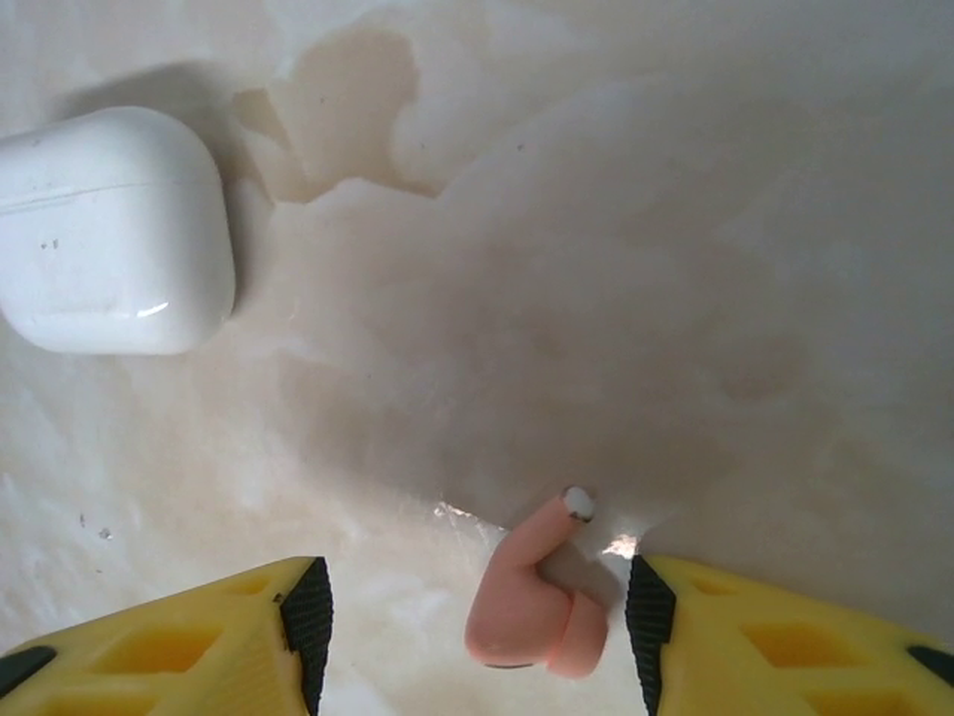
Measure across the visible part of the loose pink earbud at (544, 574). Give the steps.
Physical size ~ 2.8 cm
Edges: (531, 664), (556, 496)
Size in pixels = sqrt((556 - 531)**2 + (664 - 496)**2) = 170 px
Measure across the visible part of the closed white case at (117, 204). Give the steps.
Physical size ~ 4.5 cm
Edges: (117, 108), (117, 354)
Size in pixels = 354 - 108 = 246 px
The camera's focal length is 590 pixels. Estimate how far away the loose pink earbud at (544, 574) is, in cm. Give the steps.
Distance from the camera = focal length * physical size / size in pixels = 590 * 2.8 / 170 = 9.7 cm
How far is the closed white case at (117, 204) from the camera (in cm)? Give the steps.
Distance from the camera = focal length * physical size / size in pixels = 590 * 4.5 / 246 = 10.8 cm
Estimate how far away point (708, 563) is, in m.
0.087
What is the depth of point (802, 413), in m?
0.077
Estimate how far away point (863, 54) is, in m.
0.067
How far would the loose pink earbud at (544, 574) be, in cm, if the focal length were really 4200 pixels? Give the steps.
Distance from the camera = focal length * physical size / size in pixels = 4200 * 2.8 / 170 = 69.2 cm
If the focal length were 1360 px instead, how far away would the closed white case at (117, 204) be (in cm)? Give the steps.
Distance from the camera = focal length * physical size / size in pixels = 1360 * 4.5 / 246 = 24.9 cm
